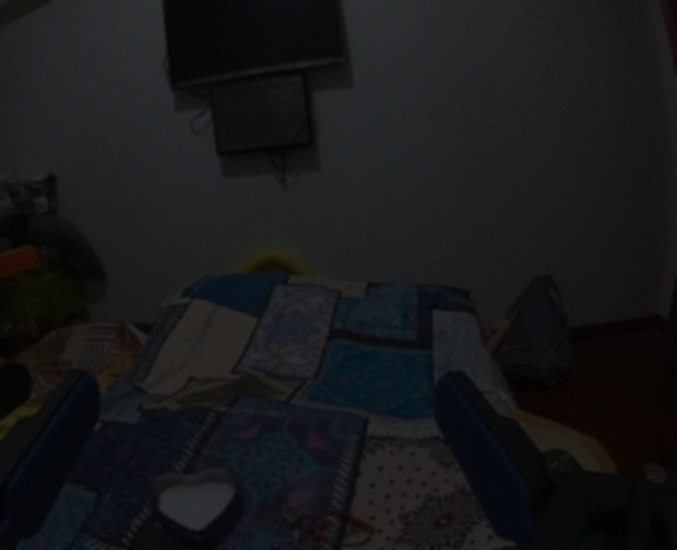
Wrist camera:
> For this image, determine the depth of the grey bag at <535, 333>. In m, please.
1.47
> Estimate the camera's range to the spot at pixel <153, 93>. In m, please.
1.51
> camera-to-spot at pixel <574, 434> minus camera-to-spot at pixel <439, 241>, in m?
-1.17
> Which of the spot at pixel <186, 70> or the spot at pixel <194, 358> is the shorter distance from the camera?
spot at pixel <194, 358>
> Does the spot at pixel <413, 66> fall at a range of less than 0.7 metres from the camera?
no
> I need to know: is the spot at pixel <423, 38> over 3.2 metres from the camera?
no
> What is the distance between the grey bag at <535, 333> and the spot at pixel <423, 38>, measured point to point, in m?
1.25
